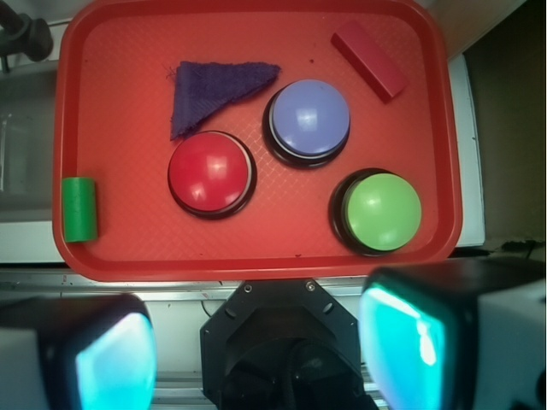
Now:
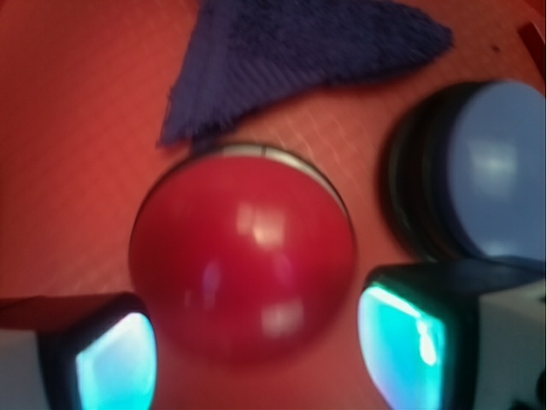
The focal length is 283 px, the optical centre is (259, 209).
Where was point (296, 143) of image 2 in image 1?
[225, 128]
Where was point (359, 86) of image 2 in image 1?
[246, 99]
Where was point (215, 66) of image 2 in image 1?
[186, 106]
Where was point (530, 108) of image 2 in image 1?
[304, 90]
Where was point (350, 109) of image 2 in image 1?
[245, 109]
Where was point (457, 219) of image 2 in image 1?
[280, 139]
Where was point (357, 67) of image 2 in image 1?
[239, 93]
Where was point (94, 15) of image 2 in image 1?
[131, 94]
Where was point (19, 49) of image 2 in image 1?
[101, 113]
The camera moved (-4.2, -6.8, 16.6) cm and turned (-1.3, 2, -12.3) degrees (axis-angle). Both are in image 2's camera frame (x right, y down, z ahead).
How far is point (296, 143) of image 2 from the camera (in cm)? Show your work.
In image 1: (225, 128)
Lens distortion: small
Corrected for the turn = (225, 128) rotated by (1.3, -2, 12.3) degrees = (234, 114)
Parallax in x = 234 - 296 = -62 px
Pixels from centre = 234 - 259 = -25 px
Depth = (focal length · move right - pixels from centre · move ahead) / parallax = (283 · (-4.2) - (-25) · 16.6) / (-62) = (-1188.6 - (-415)) / (-62) = -773.6 / (-62) = 12.5 cm
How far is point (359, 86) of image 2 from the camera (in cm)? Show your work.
In image 1: (246, 99)
Lens distortion: small
Corrected for the turn = (246, 99) rotated by (1.3, -2, 12.3) degrees = (261, 90)
Parallax in x = 261 - 359 = -98 px
Pixels from centre = 261 - 259 = 2 px
Depth = (focal length · move right - pixels from centre · move ahead) / parallax = (283 · (-4.2) - 2 · 16.6) / (-98) = (-1188.6 - 33.2) / (-98) = -1221.8 / (-98) = 12.5 cm
